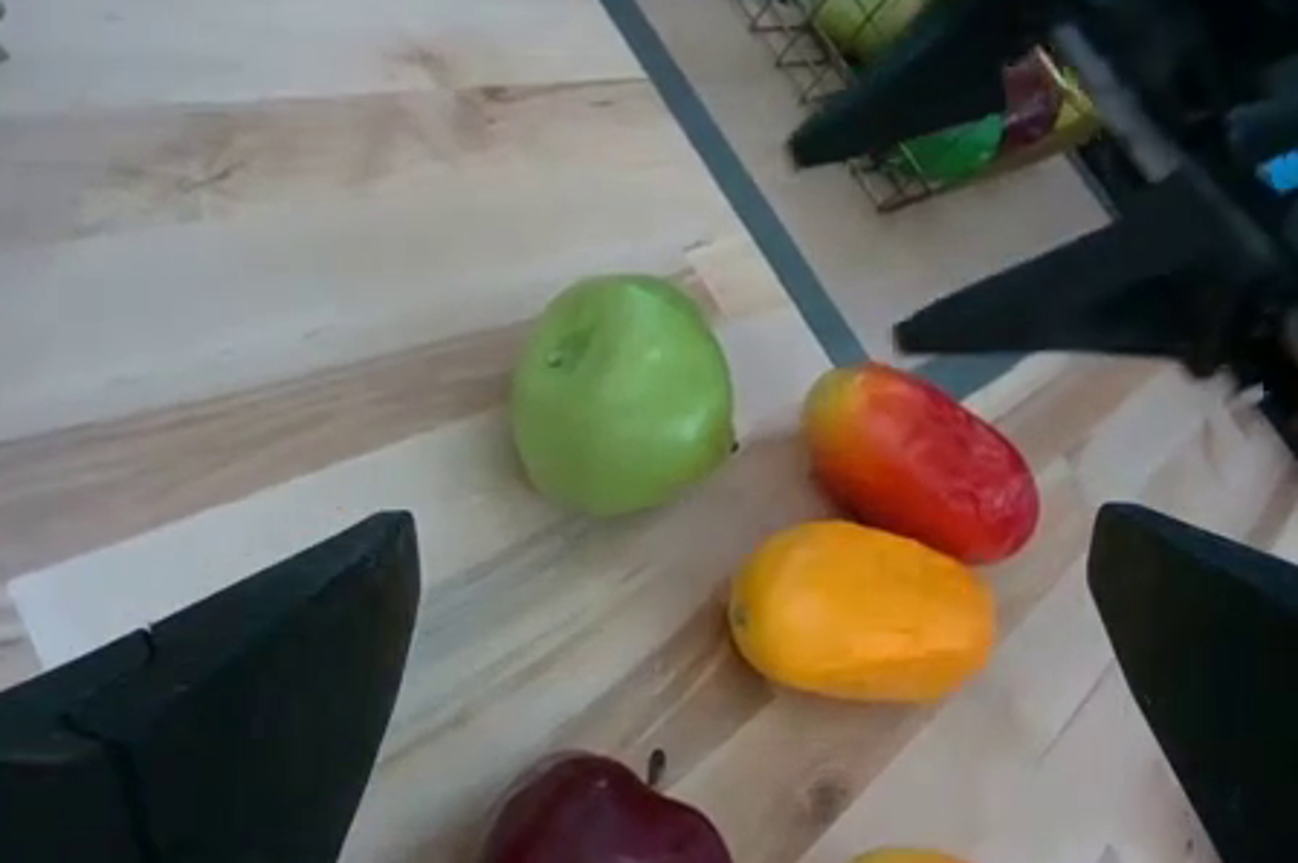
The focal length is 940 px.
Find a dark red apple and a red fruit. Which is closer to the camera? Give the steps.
Dark red apple: pixel (592, 841), depth ≈ 20.9 cm
Red fruit: pixel (922, 470), depth ≈ 35.4 cm
Comparison: 20.9 < 35.4
Closer: dark red apple
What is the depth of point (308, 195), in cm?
31.7
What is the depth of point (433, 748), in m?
0.26
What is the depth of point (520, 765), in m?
0.27
